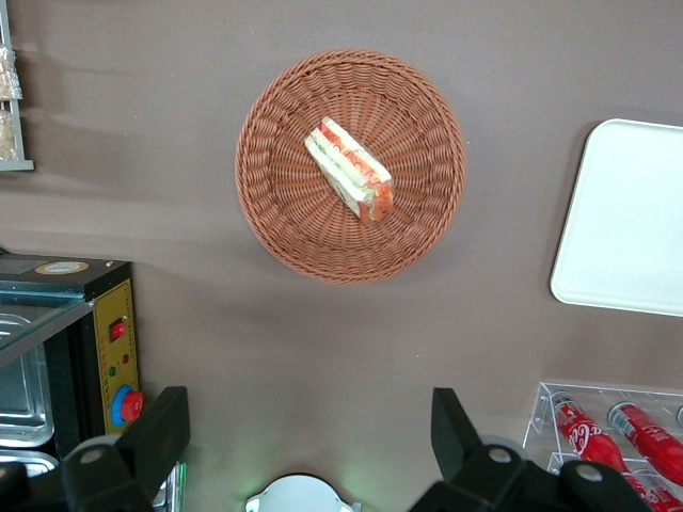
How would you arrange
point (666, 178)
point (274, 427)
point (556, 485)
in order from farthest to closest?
point (274, 427)
point (666, 178)
point (556, 485)

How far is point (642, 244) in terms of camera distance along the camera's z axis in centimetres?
59.9

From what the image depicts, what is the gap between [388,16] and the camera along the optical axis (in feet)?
1.73

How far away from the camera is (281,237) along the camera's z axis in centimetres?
56.4

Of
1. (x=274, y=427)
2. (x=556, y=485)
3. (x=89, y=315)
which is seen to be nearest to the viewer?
(x=556, y=485)

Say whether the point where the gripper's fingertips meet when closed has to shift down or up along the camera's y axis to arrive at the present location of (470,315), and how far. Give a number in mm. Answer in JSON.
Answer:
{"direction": "down", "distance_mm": 30}

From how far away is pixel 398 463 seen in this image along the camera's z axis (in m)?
0.70

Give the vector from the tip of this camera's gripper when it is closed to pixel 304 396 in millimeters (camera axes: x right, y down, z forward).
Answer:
(-52, 166, 507)

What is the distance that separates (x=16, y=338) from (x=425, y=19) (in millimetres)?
586

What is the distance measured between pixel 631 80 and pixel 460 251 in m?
0.31

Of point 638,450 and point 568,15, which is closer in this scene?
point 568,15

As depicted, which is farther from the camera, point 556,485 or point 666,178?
point 666,178

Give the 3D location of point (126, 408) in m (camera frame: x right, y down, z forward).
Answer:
(-0.313, 0.210, 0.591)

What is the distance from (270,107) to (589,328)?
0.57m

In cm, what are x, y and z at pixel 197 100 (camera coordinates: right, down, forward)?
(-19.7, -21.7, 55.5)

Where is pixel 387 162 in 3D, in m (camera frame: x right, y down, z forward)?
(0.059, -0.135, 0.563)

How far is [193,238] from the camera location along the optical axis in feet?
1.98

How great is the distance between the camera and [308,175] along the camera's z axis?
22.41 inches

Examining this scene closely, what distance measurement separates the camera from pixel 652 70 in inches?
21.35

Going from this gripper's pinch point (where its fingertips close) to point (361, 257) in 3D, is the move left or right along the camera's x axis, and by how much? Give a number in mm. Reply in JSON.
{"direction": "right", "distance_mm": 36}

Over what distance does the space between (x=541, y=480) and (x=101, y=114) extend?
2.125 ft

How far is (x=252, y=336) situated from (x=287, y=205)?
0.21m

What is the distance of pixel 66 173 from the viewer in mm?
580

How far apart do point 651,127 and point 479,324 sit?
0.36m

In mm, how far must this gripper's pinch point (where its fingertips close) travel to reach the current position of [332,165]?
370

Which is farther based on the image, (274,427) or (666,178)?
(274,427)

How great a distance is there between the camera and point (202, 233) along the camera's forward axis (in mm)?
601
